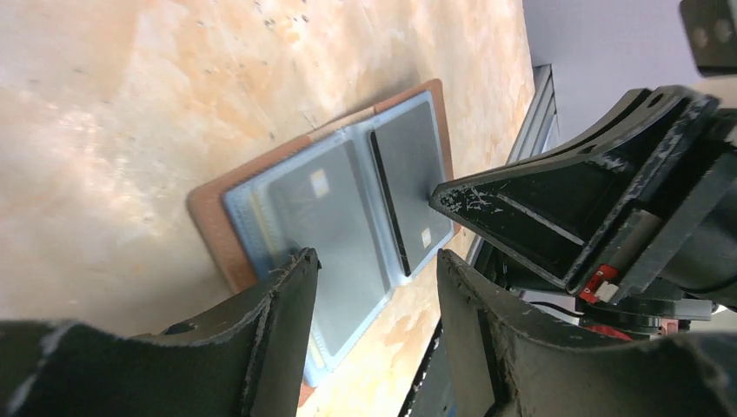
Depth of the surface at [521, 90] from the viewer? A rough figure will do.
422 mm
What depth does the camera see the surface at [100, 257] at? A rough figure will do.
103 mm
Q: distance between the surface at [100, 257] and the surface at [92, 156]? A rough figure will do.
28 mm
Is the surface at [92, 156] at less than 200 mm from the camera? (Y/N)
Y
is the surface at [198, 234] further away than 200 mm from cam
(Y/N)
N
